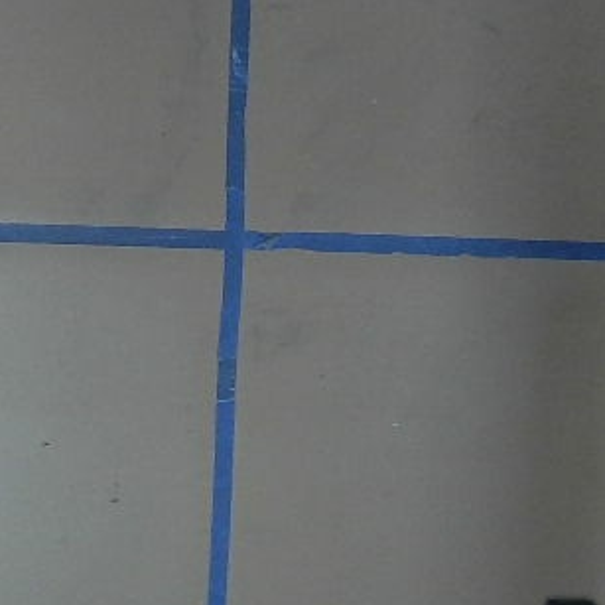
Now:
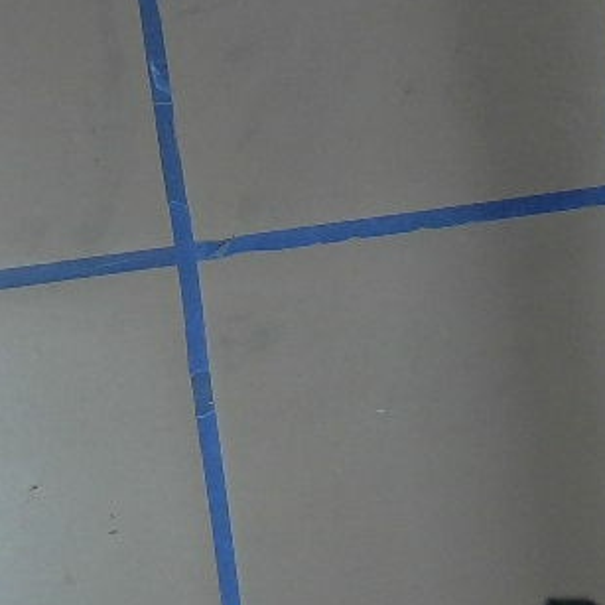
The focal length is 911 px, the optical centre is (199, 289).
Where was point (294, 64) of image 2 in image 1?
[370, 74]
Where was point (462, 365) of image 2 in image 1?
[480, 394]
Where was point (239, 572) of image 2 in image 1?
[231, 560]
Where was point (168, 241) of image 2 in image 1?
[219, 225]
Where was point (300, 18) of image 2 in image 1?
[384, 32]
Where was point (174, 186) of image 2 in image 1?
[234, 172]
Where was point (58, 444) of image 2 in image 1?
[76, 405]
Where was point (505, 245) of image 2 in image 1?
[541, 285]
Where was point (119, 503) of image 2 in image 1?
[126, 473]
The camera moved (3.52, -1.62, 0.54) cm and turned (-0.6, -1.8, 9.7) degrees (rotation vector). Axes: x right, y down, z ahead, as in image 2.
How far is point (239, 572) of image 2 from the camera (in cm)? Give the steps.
Match in image 1: (231, 560)
Lens distortion: small
Without the rotation = (231, 560) rotated by (0.6, 1.8, -9.7) degrees = (304, 539)
Shift in x = 304 − 239 = 65 px
Pixels from centre = 304 − 199 = 105 px
Depth = (focal length × move right − pixels from centre × move ahead) ÷ shift = (911 × 3.52 − 105 × 0.54) ÷ 65 = (3206.72 − 56.7) ÷ 65 = 3150.02 ÷ 65 = 48.5 cm
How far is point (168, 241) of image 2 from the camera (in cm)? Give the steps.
Match in image 1: (219, 225)
Lens distortion: small
Without the rotation = (219, 225) rotated by (0.6, 1.8, -9.7) degrees = (236, 211)
Shift in x = 236 − 168 = 68 px
Pixels from centre = 236 − 199 = 37 px
Depth = (focal length × move right − pixels from centre × move ahead) ÷ shift = (911 × 3.52 − 37 × 0.54) ÷ 68 = (3206.72 − 19.98) ÷ 68 = 3186.74 ÷ 68 = 46.9 cm
